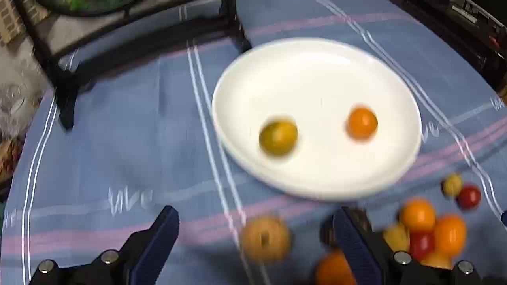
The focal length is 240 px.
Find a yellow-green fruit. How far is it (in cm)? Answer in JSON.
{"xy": [278, 137], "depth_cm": 23.5}
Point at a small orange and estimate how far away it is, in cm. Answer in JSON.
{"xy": [362, 122], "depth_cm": 25.1}
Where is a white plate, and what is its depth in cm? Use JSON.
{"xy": [334, 70], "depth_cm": 33.3}
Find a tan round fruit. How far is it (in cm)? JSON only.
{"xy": [266, 238], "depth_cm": 19.2}
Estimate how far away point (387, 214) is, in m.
0.215
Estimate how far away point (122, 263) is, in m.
0.068
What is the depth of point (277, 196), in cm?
23.8
